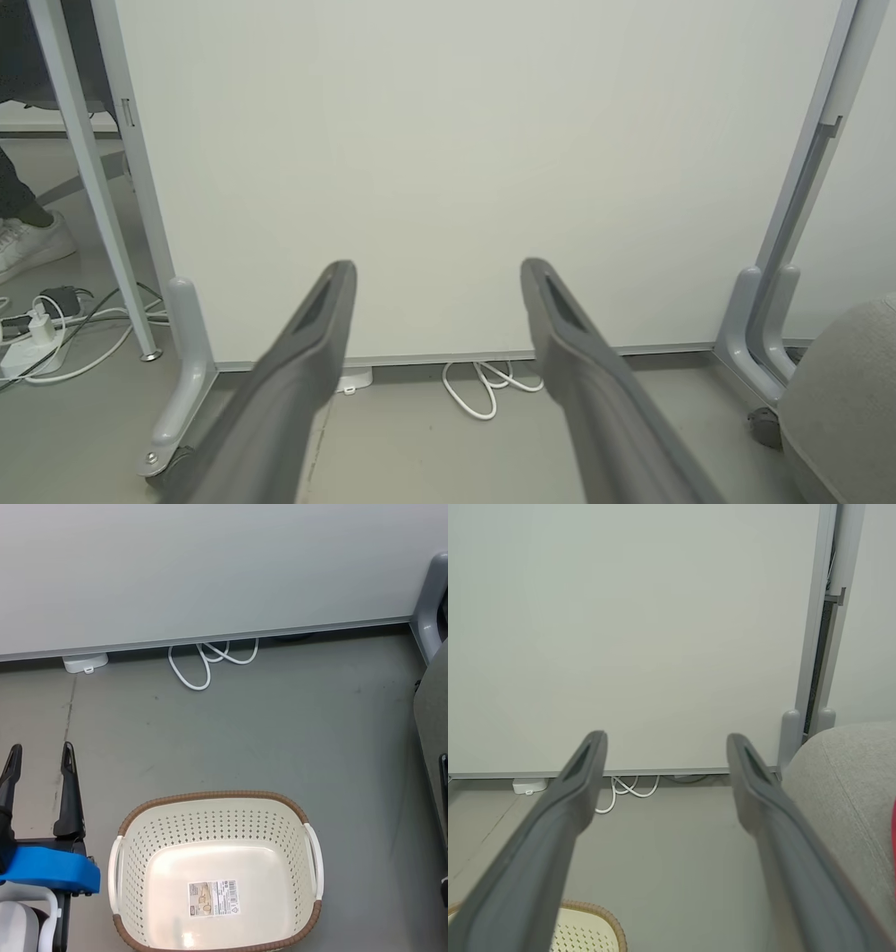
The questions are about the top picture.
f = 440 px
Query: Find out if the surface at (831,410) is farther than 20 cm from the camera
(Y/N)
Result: Y
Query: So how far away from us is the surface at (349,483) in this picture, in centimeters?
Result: about 64.7 cm
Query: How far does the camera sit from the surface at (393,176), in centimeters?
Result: about 63.2 cm
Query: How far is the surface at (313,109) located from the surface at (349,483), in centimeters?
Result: about 53.6 cm
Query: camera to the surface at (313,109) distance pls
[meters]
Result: about 0.583 m
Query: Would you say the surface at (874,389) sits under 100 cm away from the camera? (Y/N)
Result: Y
